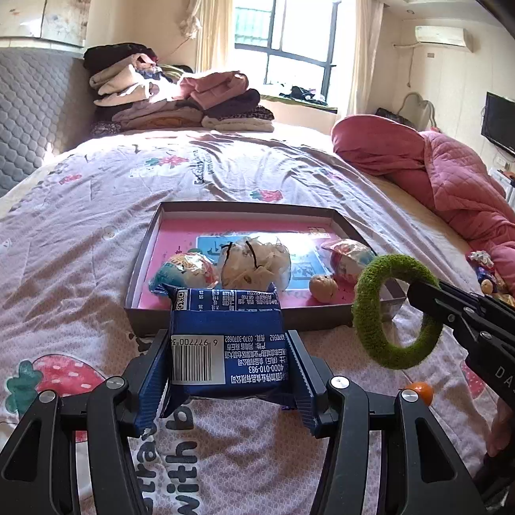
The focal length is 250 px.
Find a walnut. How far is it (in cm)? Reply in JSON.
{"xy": [323, 287], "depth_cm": 24.3}
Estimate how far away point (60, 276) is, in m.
0.26
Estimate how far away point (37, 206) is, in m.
0.39
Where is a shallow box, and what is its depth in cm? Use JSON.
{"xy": [349, 228], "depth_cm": 35.9}
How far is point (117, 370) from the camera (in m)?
0.18
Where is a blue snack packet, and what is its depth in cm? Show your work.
Pixel: (230, 345)
Edges: (170, 350), (287, 346)
Size in the image = √((287 − 170)² + (350 − 346)²) = 117 px
Actual size ≈ 5.1 cm
Distance from the camera = focal length × actual size / size in the image = 250 × 5.1 / 117 = 10.9 cm
